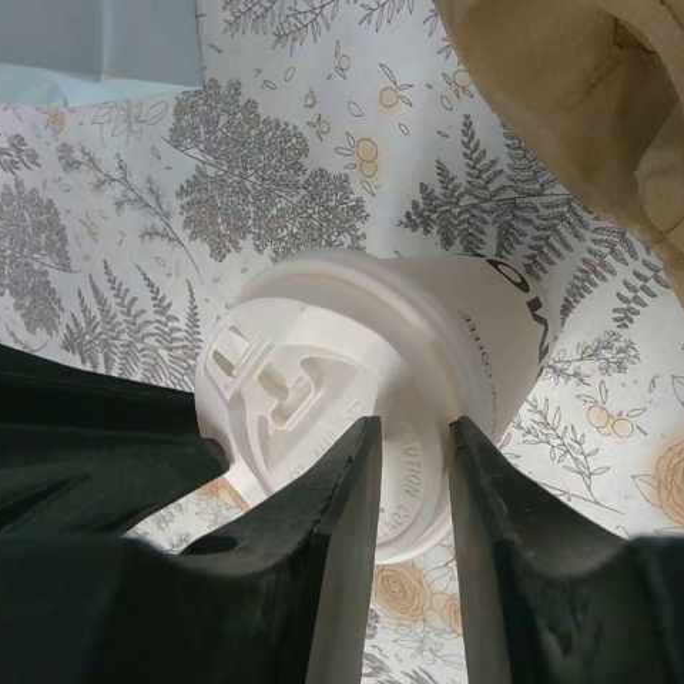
Q1. Compute the depth of the cup in camera coordinates.
A: 604 mm
B: 299 mm
C: 148 mm
D: 1222 mm
A1. C

Q2. am I lined up on the cup to within 29 mm
A: Yes
B: No
A2. A

Q3. Compute the distance along the gripper's forward axis from the finger tips to the pale-blue paper bag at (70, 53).
A: 328 mm
B: 85 mm
C: 43 mm
D: 167 mm
A3. D

Q4. Which way, and how far, should the hand shift sideways to be centered on the pale-blue paper bag?
A: left by 139 mm
B: right by 139 mm
A4. A

